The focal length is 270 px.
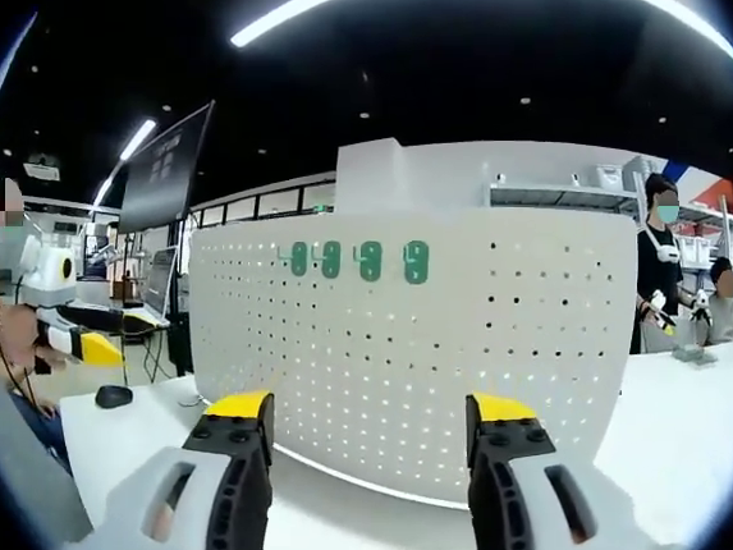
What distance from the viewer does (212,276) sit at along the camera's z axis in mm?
440

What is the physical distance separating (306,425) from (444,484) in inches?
8.21

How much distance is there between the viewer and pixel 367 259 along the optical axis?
301 millimetres

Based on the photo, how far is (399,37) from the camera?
58.47 inches

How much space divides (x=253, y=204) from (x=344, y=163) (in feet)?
7.184

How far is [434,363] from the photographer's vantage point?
0.267m

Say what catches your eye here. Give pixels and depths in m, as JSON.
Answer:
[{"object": "hooks", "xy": [360, 260], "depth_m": 0.305}]

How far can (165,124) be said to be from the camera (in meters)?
2.072

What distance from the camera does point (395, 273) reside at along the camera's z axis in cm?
28.6

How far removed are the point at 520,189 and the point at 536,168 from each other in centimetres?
67.9

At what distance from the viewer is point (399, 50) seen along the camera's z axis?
162.3 cm

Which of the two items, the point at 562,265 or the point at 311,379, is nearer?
the point at 562,265

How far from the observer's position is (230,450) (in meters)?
0.055

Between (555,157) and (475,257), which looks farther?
(555,157)

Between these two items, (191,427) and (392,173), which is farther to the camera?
(392,173)

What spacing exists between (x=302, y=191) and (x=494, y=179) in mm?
2950

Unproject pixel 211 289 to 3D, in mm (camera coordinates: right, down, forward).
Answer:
(-285, 28, 442)

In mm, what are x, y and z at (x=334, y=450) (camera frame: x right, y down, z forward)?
(-45, 248, 322)
